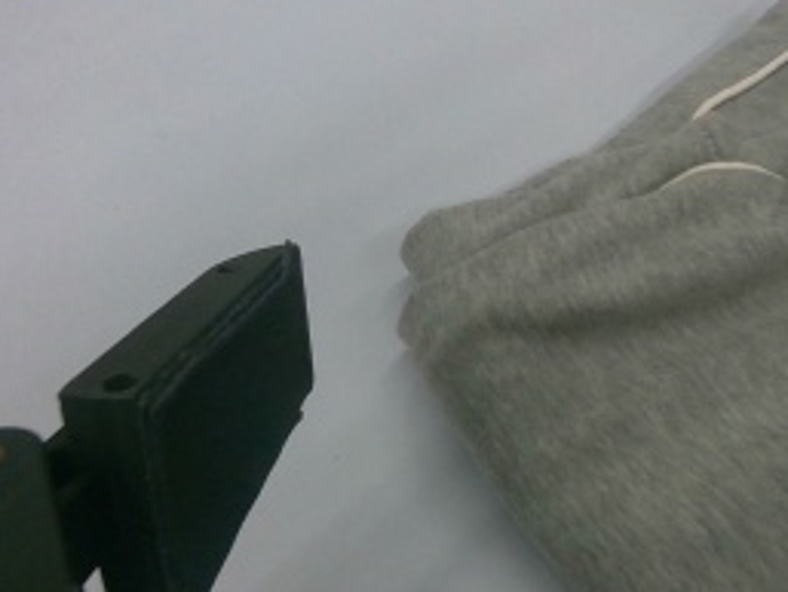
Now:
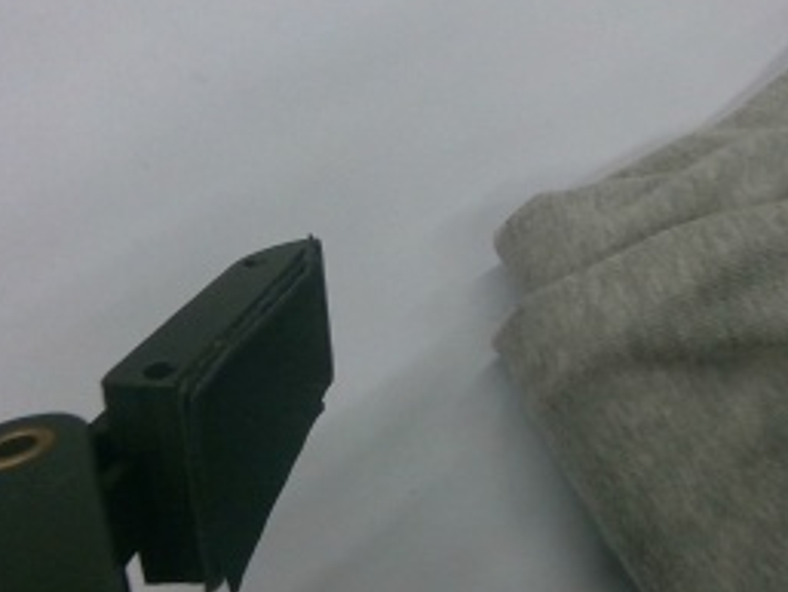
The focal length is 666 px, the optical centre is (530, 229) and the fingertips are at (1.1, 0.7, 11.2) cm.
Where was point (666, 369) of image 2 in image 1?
[523, 336]
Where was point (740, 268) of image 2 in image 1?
[575, 254]
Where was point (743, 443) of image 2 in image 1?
[587, 393]
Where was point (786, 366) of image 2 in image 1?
[624, 333]
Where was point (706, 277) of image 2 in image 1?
[548, 262]
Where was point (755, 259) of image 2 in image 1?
[587, 247]
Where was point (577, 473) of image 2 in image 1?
[458, 425]
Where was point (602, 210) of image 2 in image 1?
[479, 218]
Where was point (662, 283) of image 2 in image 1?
[515, 269]
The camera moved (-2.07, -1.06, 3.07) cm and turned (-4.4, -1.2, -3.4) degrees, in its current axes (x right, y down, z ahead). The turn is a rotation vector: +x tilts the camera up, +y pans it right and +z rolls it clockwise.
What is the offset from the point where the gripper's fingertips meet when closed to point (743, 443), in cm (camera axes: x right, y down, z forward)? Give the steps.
Match in image 1: (587, 393)
Lens distortion: small
Without the rotation = (587, 393) rotated by (4.4, 1.2, 3.4) degrees = (592, 343)
Shift in x = 592 - 743 = -151 px
Pixels from centre = 592 - 530 = 62 px
Depth = (focal length × move right - pixels from centre × move ahead) / shift = (666 × (-2.07) - 62 × 3.07) / (-151) = (-1378.62 - 190.34) / (-151) = -1568.96 / (-151) = 10.4 cm
Right of the camera = (x - centre x) × depth / focal length = (743 - 530) × 10.4 / 666 = 3.3 cm
Down from the camera = (y - centre y) × depth / focal length = (443 - 229) × 10.4 / 666 = 3.3 cm
Offset = (right, down, depth) - fingertips = (3.3, 3.3, 10.4) - (1.1, 0.7, 11.2) = (2.2, 2.6, -0.8) cm
Would closing now pinch that exact spot? no
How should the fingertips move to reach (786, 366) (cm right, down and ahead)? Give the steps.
Match in image 1: (624, 333)
Lens distortion: small
Without the rotation = (624, 333) rotated by (4.4, 1.2, 3.4) degrees = (633, 287)
Shift in x = 633 - 786 = -153 px
Pixels from centre = 633 - 530 = 103 px
Depth = (focal length × move right - pixels from centre × move ahead) / shift = (666 × (-2.07) - 103 × 3.07) / (-153) = (-1378.62 - 316.21) / (-153) = -1694.83 / (-153) = 11.1 cm
Right of the camera = (x - centre x) × depth / focal length = (786 - 530) × 11.1 / 666 = 4.3 cm
Down from the camera = (y - centre y) × depth / focal length = (366 - 229) × 11.1 / 666 = 2.3 cm
Offset = (right, down, depth) - fingertips = (4.3, 2.3, 11.1) - (1.1, 0.7, 11.2) = (3.2, 1.6, -0.1) cm
Would closing now pinch that exact spot? maybe
